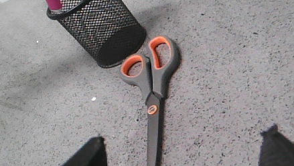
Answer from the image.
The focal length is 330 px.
Question: How much farther forward along the gripper's axis is the bin near (96, 16) than the fingertips? Reply in plain English.
Answer: 29.9 cm.

Question: Need to know: does aligning with the bin near (96, 16) require a leftward move of the jaws? Reply YES or NO.
Answer: YES.

